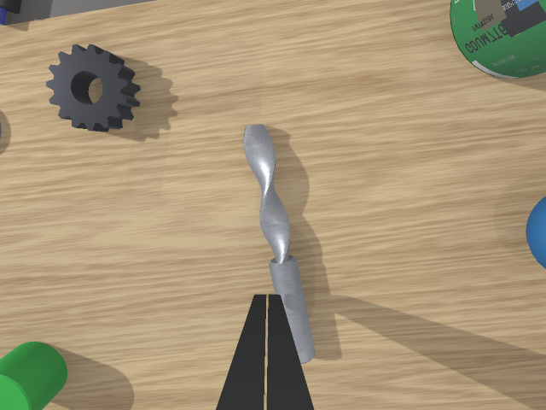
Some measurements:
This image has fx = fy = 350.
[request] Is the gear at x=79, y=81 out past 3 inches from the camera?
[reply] Yes
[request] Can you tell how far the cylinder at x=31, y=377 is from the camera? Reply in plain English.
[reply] 6.1 inches.
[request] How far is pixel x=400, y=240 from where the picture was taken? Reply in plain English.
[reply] The depth is 6.2 inches.
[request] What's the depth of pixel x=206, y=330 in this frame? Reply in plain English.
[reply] Around 6.6 inches.
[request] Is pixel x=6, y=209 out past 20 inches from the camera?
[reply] No
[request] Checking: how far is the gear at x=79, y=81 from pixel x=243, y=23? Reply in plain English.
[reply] I get 2.8 inches.
